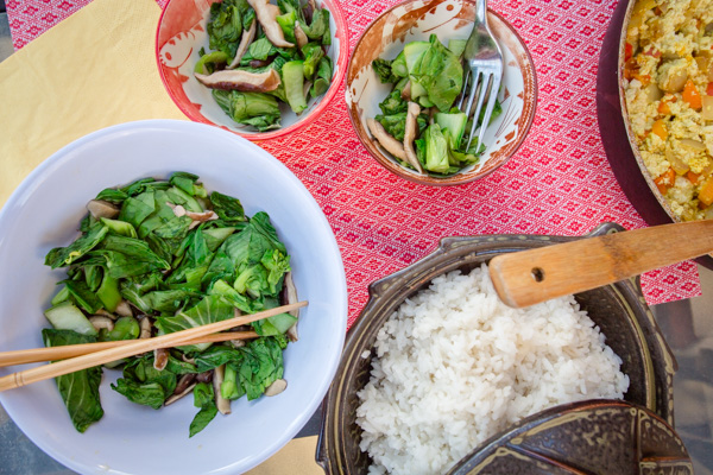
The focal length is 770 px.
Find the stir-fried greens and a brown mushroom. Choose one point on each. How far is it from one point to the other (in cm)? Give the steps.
Stir-fried greens: at (169, 293), depth ~ 46.1 cm
Brown mushroom: at (241, 80), depth ~ 50.5 cm
Difference in the image plane ~ 14.1 cm
Depth difference = 50.5 - 46.1 = 4.4 cm
Total distance = sqrt(difference in the image plane**2 + depth difference**2) = sqrt(14.1**2 + 4.4**2) = 14.8 cm
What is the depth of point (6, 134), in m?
0.550
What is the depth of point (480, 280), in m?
0.512
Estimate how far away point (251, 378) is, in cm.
47.3
